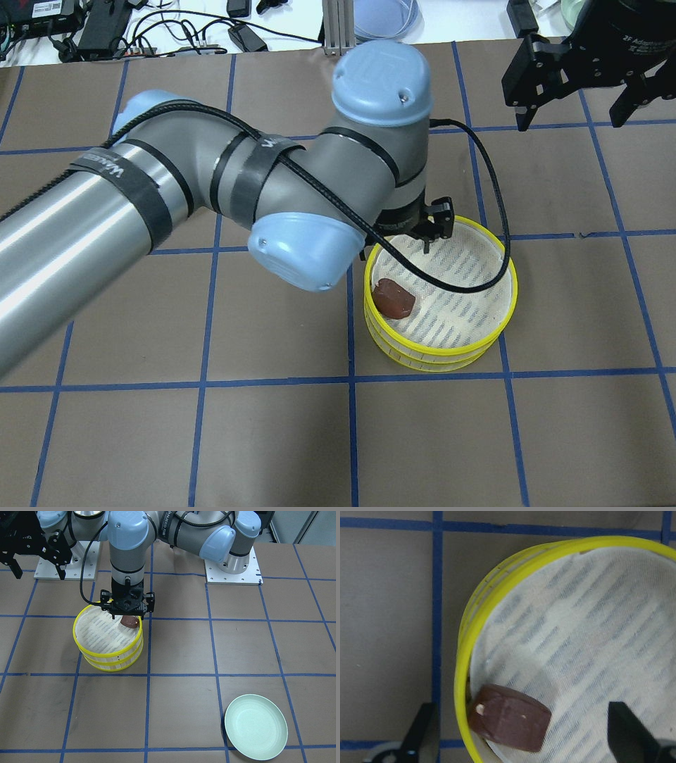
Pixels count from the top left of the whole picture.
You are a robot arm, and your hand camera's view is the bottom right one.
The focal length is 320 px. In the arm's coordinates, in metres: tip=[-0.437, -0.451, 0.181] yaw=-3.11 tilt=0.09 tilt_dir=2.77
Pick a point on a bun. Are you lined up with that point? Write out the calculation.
Bun: pixel (508, 716)
Going straight down, the gripper lands at: (502, 653)
Gap right in the image ≈ 0.001 m
Gap up in the image ≈ -0.033 m
Image right, in the arm's axes = (cos(yaw), sin(yaw)) = (cos(-3.11), sin(-3.11)) = (-1.000, -0.032)
Image up, in the arm's axes = (-sin(yaw), cos(yaw)) = (0.032, -1.000)
Move = gap right × image right + gap up × image up = 0.001 × (-1.000, -0.032) + (-0.033) × (0.032, -1.000) = (-0.002, 0.033) m
Target = tip + move = (-0.437, -0.451) + (-0.002, 0.033) = (-0.439, -0.418) m
Length of the move = √((-0.002)² + 0.033²) = 0.033 m
Lined up (within 0.02 m)? 0.033 ≥ 0.02, so no
